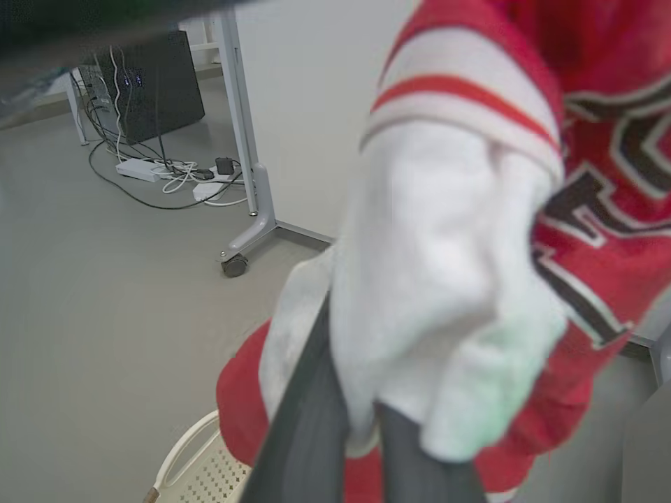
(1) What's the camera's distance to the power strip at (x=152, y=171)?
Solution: About 141.6 cm.
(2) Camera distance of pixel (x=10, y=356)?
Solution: About 73.5 cm.
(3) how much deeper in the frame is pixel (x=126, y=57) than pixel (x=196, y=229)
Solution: About 44.5 cm.
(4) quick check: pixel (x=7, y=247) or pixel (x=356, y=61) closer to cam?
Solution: Pixel (x=356, y=61).
